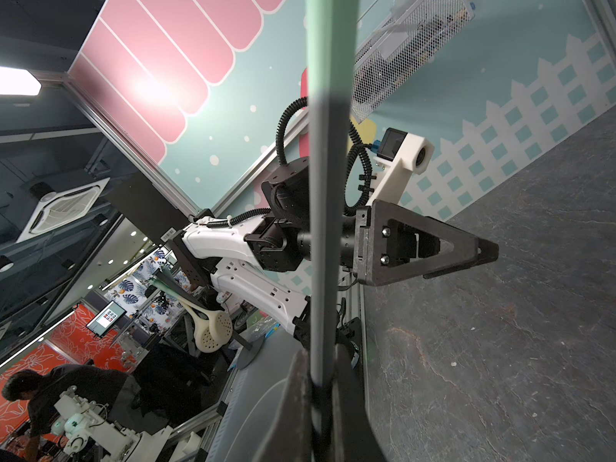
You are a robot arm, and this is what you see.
Input: I need to know: is point <241, 174> over 160 centimetres from the camera? Write 1 for yes and 0 for no.
Output: 0
Input: How far back from the lens is point <392, 358>? Report lengths in centimeters.
Output: Approximately 47.1 centimetres.
Input: Find the depth of point <595, 314>. Report lengths in centimeters.
Output: It's about 29.1 centimetres away.
Input: Can you tell if point <133, 137> is more than 100 centimetres away from the camera? Write 1 for yes and 0 for no.
Output: 0
Input: How much distance separates the camera from point <559, 146>? Report lengths in centimeters.
Output: That's 52.4 centimetres.
Input: How far away does point <366, 38> sit from the point where this was shot? Report lengths in centimeters.
Output: Depth: 56.9 centimetres.
Input: Looking at this photo, what's the depth of point <536, 403>? Report lengths in centimeters.
Output: It's 27.9 centimetres away.
Input: Distance, point <241, 174> to point <559, 146>? Report lengths in centimeters.
Output: Somewhere around 77.3 centimetres.
